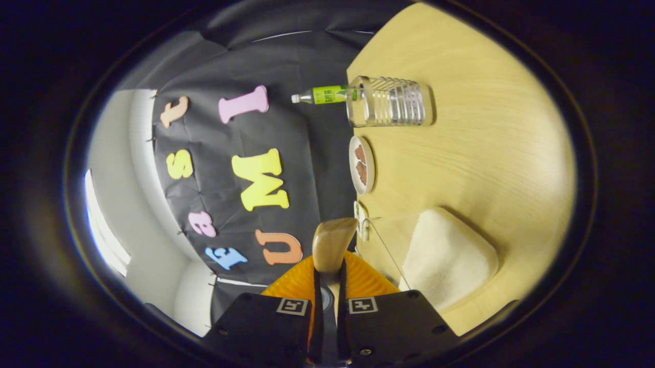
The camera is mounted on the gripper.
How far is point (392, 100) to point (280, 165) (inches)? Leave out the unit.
27.6
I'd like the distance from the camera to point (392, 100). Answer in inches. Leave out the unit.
6.9
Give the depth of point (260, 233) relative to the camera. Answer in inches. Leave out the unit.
36.2
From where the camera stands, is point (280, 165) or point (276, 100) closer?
point (276, 100)
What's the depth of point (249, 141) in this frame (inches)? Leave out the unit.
29.3
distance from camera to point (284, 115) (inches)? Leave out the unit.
27.2
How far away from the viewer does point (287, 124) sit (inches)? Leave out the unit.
28.2
